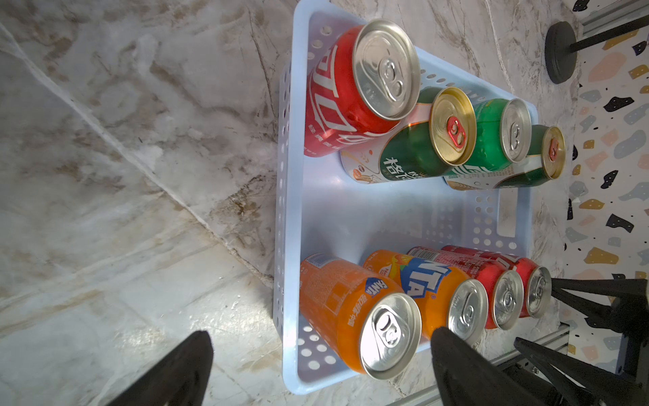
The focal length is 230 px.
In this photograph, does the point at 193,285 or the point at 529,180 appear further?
the point at 529,180

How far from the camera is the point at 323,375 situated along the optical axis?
0.555 ft

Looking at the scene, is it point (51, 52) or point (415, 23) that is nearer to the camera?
point (51, 52)

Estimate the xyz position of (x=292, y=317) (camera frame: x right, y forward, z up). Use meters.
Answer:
(-0.019, 0.154, -0.067)

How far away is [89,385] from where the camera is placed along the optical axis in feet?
0.554

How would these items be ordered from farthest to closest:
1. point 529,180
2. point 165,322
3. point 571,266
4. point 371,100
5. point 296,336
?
1. point 571,266
2. point 529,180
3. point 165,322
4. point 296,336
5. point 371,100

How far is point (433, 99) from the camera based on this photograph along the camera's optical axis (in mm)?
162

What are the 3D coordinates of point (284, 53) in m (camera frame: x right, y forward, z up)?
(-0.035, 0.225, 0.146)

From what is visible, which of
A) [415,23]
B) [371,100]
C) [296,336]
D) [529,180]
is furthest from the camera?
[415,23]

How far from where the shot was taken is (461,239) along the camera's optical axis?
0.362 metres

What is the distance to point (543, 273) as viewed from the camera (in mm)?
250

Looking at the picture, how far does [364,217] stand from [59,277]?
26.6 centimetres

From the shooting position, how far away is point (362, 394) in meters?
0.291

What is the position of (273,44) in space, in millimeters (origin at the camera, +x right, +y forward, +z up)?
(-46, 220, 151)

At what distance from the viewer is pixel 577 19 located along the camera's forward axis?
537 mm

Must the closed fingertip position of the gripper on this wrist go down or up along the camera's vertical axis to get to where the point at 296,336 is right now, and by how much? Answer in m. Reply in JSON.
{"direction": "down", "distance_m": 0.029}

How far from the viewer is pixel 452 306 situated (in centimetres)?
17.8

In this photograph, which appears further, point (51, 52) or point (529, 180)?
point (529, 180)

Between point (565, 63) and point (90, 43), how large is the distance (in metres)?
0.775

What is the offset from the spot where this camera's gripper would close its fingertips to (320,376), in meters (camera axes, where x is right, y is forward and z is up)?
(0.000, 0.073, -0.063)

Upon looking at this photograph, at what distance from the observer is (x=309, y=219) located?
9.52 inches

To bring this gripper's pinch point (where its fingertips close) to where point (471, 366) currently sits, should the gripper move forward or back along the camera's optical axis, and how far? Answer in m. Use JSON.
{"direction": "back", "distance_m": 0.025}

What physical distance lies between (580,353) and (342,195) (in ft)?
2.612

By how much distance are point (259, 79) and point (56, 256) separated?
0.202 metres

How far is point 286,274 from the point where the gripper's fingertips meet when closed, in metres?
0.061

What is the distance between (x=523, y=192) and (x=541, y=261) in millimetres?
339

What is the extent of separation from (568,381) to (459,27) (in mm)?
428
